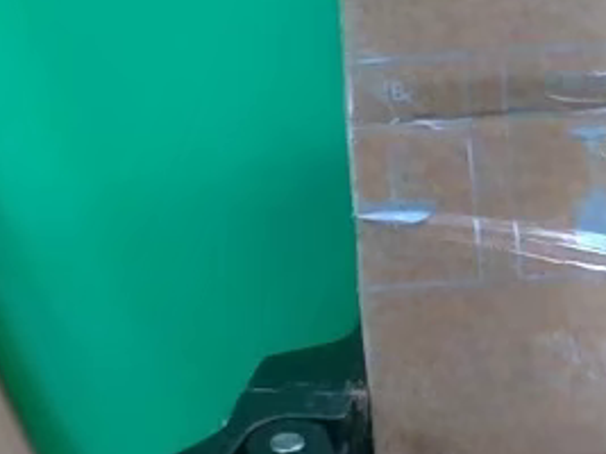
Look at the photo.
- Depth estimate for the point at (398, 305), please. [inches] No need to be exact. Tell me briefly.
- Measured from the camera, the point at (398, 305) is 5 inches away.
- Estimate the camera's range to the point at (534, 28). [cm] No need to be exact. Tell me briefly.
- The depth of the point at (534, 28) is 13 centimetres.
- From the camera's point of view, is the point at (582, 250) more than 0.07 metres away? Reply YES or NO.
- YES
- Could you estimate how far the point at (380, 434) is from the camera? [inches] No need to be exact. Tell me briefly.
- From where the picture was taken, the point at (380, 434) is about 5 inches away.
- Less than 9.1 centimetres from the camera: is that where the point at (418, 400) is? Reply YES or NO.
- NO
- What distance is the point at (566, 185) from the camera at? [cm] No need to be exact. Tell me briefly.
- From the viewpoint of this photo, the point at (566, 185) is 13 centimetres away.
